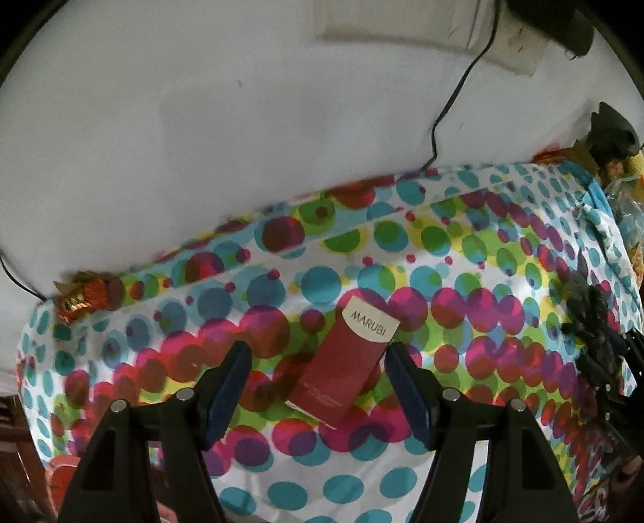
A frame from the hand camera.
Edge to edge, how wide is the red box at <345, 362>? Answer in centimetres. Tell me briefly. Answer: 2.8 centimeters or so.
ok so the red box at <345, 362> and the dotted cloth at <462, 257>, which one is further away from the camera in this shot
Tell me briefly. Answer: The dotted cloth is further.
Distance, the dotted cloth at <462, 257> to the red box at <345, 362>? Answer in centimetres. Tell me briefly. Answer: Around 11.7 centimeters.
